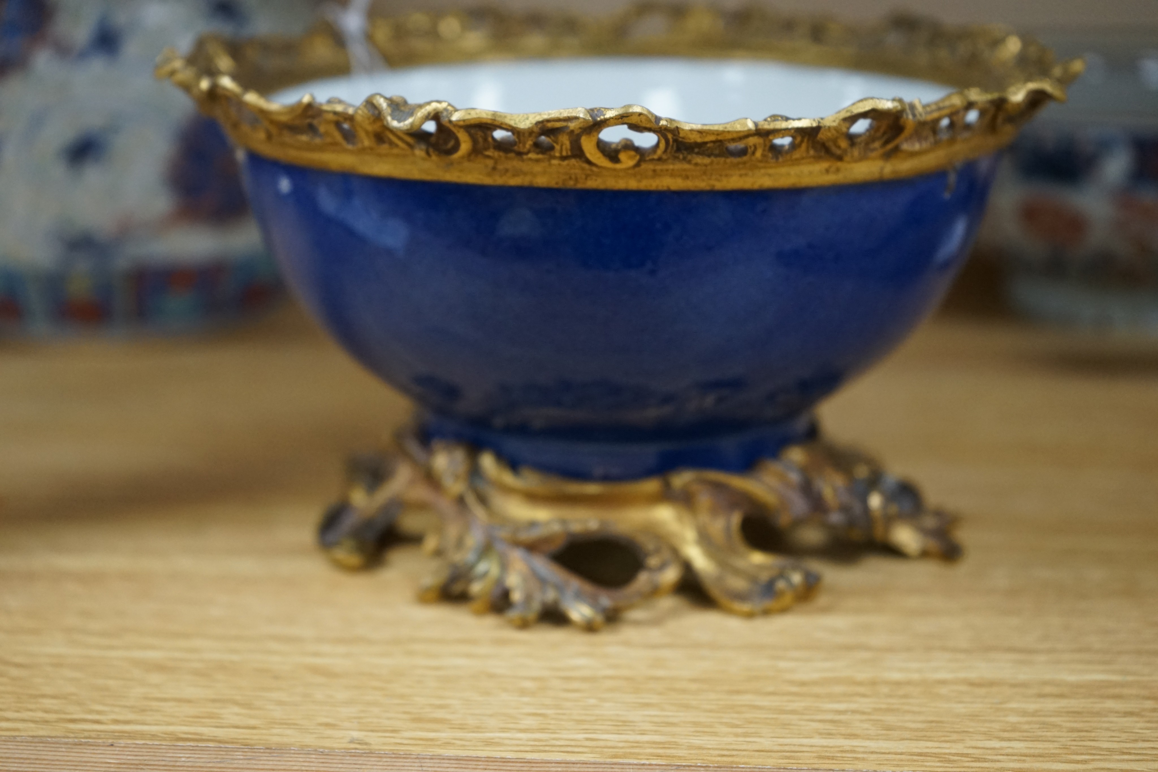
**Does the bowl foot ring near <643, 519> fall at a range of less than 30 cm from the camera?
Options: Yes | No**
No

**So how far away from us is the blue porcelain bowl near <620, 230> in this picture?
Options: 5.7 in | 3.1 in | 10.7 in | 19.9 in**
19.9 in

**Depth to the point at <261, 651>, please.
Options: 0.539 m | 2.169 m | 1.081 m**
0.539 m

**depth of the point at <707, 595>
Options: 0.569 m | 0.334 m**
0.569 m

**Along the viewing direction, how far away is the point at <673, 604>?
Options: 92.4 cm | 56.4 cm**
56.4 cm

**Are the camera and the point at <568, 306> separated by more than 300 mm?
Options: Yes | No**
Yes

